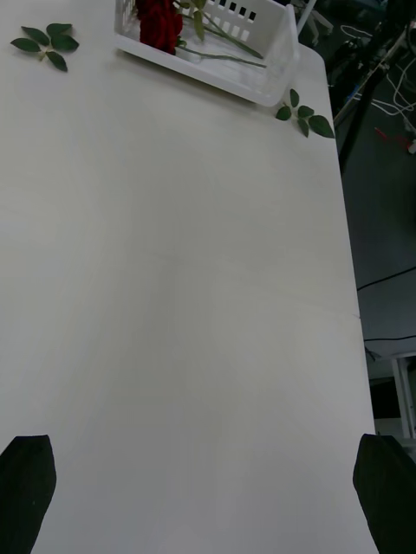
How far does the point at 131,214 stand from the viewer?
47.2cm

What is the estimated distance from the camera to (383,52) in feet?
2.92

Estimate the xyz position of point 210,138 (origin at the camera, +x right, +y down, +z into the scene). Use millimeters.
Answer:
(7, -251, 615)

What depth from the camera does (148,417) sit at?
352 mm

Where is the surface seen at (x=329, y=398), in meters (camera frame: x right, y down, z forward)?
(0.158, 0.156, 0.433)

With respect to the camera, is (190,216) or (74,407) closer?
(74,407)

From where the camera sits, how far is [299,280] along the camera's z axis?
51.6cm

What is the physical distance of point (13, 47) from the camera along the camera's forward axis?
0.56 m

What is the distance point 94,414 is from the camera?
337mm

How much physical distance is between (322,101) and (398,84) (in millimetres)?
3034

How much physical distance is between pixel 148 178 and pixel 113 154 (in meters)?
0.07

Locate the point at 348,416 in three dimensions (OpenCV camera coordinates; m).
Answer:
(0.182, 0.178, 0.430)

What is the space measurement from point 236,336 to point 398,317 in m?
1.51

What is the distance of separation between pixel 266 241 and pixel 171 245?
0.16m

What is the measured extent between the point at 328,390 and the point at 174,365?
0.20 meters

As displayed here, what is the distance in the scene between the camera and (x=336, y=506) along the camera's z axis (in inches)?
14.56

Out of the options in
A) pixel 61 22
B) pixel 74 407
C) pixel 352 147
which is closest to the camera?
pixel 74 407

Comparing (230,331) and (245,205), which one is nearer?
(230,331)

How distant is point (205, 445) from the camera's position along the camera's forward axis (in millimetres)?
357

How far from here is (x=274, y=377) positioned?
1.385 ft

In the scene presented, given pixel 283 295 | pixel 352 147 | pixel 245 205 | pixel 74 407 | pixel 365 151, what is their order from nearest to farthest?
pixel 74 407
pixel 283 295
pixel 245 205
pixel 352 147
pixel 365 151

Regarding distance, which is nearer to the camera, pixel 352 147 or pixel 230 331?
pixel 230 331

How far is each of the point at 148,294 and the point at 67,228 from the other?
135mm
